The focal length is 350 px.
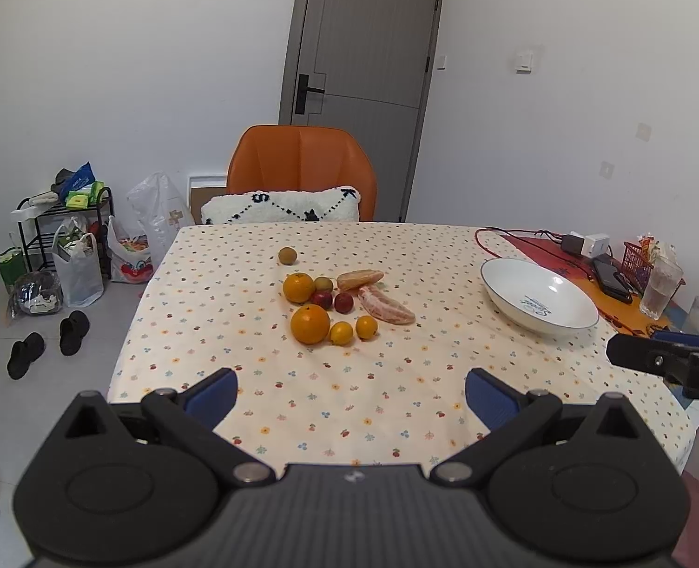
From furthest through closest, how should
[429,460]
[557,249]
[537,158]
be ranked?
[537,158] → [557,249] → [429,460]

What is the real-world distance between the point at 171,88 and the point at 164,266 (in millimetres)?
1619

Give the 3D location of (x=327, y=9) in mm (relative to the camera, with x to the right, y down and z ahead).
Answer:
(-129, -1539, 1488)

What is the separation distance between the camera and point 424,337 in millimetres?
399

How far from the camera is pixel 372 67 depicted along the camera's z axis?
174.3cm

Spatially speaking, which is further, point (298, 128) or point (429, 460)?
point (298, 128)

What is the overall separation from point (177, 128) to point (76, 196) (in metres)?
0.689

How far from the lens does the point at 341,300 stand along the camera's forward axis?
42.1 centimetres

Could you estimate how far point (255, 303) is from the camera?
16.35 inches

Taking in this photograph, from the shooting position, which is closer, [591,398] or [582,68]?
[591,398]

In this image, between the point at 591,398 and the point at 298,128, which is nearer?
the point at 591,398

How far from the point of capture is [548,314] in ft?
1.560

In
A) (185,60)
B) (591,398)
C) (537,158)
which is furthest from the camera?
(185,60)

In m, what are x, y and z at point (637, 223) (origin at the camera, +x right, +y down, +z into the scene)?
(0.893, -0.193, 0.784)

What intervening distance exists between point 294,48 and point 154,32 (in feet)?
2.657

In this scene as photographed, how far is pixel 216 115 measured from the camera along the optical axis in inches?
65.08

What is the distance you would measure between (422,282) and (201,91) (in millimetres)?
1736

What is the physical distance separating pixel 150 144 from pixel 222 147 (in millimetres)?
433

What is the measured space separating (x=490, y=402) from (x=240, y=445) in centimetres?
20.7

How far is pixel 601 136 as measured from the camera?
2.840 feet

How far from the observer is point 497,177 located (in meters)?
1.431

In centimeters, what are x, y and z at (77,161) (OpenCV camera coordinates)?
(-160.1, -72.6, 146.5)

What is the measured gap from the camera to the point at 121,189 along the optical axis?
166.1 centimetres
